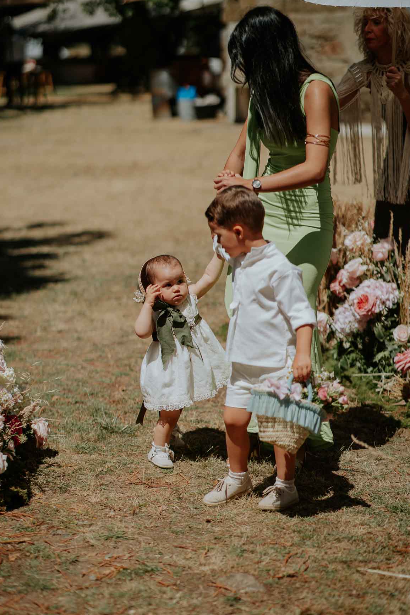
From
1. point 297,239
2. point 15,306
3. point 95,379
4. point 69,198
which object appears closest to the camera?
point 297,239

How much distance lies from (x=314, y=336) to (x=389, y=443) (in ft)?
2.81

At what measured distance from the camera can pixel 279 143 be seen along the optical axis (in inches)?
138

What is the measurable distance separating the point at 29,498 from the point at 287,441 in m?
1.30

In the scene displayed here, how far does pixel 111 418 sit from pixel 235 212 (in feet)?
6.22

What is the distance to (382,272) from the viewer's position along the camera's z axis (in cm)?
475

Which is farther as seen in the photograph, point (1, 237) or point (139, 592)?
point (1, 237)

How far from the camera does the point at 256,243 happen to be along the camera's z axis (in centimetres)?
311

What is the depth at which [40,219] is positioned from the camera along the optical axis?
1121cm

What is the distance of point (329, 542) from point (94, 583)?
0.97m

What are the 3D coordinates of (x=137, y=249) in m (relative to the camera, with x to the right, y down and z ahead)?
(-0.82, -0.70, 8.99)

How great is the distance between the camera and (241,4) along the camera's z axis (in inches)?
587

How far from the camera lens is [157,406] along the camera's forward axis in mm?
3638

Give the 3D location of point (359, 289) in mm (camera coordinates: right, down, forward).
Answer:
(968, -114, 4660)

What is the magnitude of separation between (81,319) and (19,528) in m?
3.53

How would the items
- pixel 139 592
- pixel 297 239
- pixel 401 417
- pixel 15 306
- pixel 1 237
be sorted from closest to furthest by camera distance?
pixel 139 592
pixel 297 239
pixel 401 417
pixel 15 306
pixel 1 237

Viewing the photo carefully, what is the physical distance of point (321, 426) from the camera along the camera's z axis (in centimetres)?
334

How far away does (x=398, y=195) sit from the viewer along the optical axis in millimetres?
4474

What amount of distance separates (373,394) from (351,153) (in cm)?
152

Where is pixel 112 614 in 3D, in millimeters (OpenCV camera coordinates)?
(-322, 1072, 2584)

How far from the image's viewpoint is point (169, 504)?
3.42 metres

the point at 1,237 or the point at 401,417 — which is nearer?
the point at 401,417
